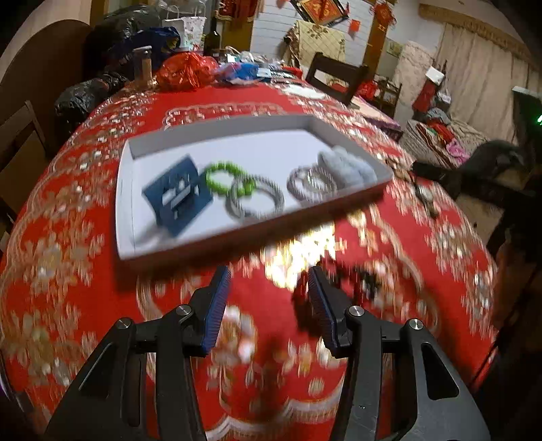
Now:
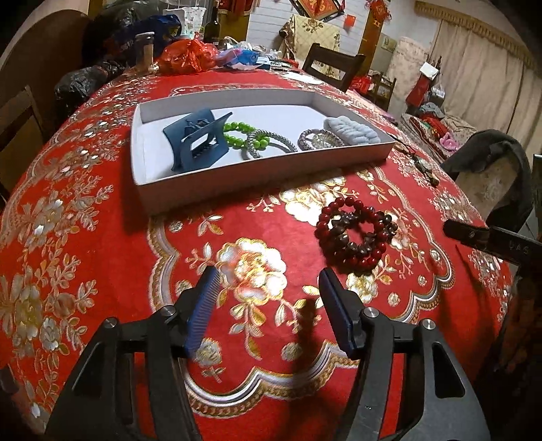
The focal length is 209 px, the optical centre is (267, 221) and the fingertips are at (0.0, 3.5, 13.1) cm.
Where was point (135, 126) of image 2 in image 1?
[122, 171]
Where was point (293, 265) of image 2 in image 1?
[265, 332]
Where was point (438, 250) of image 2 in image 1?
[426, 299]
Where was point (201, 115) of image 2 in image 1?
[183, 168]
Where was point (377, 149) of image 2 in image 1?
[372, 188]
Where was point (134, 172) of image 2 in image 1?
[118, 239]
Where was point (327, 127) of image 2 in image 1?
[321, 162]
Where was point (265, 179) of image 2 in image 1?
[247, 237]
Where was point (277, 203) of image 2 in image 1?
[257, 265]
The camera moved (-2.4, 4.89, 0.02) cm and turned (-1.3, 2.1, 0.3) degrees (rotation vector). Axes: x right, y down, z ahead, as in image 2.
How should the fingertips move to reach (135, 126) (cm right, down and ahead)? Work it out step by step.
Same point in image 1: (122, 171)
Lens distortion: too large to triangulate
Estimated depth ≈ 19.1 cm
Right of the camera ≈ -15.6 cm
Down from the camera ≈ -11.2 cm
From the fingertips = (right, down, depth) − fingertips = (-15.6, -11.2, 19.1) − (0.0, 3.5, 13.1) = (-15.6, -14.7, 6.0) cm
If I closed now, would that point be between the fingertips? no
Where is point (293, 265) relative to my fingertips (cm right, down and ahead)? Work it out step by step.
Same point in image 1: (265, 332)
Lens distortion: too large to triangulate
Estimated depth ≈ 14.3 cm
Right of the camera = (x − centre x) × depth / focal length = (293 − 267) × 14.3 / 209 = 1.8 cm
Down from the camera = (y − centre y) × depth / focal length = (265 − 221) × 14.3 / 209 = 3.0 cm
From the fingertips = (right, down, depth) − fingertips = (1.8, 3.0, 14.3) − (0.0, 3.5, 13.1) = (1.8, -0.5, 1.2) cm
If I closed now, would that point be between the fingertips? maybe
